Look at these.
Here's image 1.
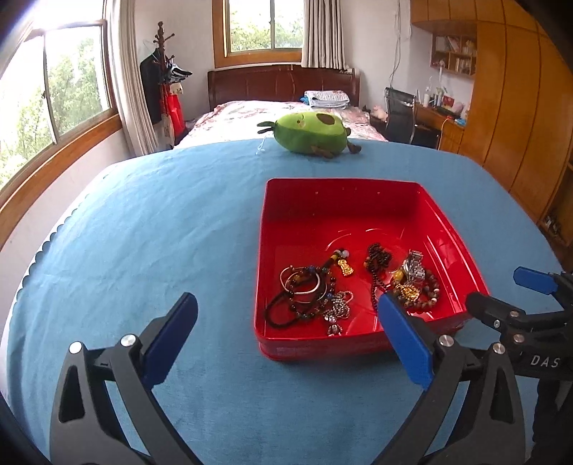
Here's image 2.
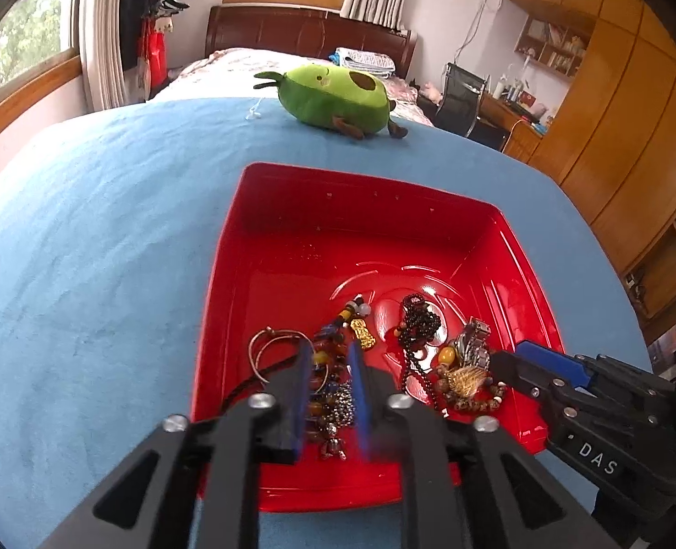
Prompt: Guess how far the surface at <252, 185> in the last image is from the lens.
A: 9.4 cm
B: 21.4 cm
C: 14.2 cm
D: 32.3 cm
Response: B: 21.4 cm

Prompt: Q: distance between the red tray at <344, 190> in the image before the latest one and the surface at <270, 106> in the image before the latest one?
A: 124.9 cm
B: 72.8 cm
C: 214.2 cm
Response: C: 214.2 cm

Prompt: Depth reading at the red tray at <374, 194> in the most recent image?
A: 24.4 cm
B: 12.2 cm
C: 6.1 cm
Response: A: 24.4 cm

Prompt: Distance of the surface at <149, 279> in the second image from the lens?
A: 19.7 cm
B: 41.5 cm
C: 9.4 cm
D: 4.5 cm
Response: A: 19.7 cm

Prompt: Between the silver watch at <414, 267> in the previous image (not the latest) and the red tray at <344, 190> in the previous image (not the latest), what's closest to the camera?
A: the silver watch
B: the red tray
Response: A: the silver watch

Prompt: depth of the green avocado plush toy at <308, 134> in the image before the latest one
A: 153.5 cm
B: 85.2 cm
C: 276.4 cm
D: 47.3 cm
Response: D: 47.3 cm

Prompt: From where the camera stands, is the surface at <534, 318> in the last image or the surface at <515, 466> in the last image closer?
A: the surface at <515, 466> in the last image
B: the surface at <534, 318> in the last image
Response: A: the surface at <515, 466> in the last image

